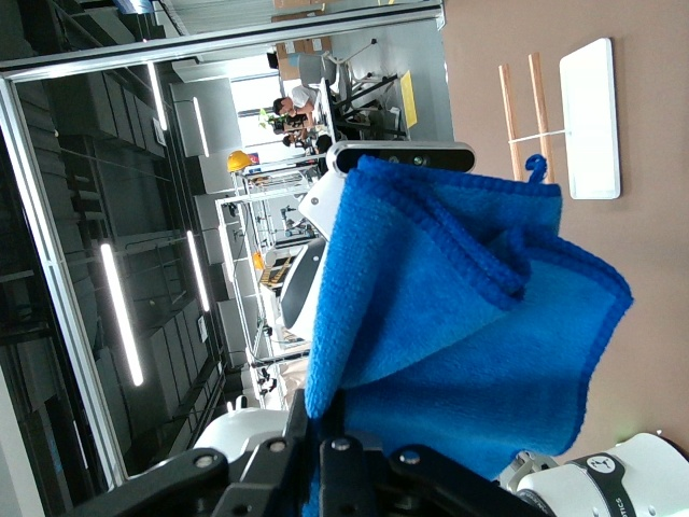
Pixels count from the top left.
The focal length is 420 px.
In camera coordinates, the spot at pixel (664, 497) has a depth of 0.590 meters.
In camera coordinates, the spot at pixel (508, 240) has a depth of 0.140 meters.
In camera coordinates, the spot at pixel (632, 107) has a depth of 0.589 meters.
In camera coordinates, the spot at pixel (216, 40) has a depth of 1.019 meters.
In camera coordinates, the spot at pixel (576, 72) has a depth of 0.668 meters.
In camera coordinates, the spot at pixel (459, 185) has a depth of 0.138 meters.
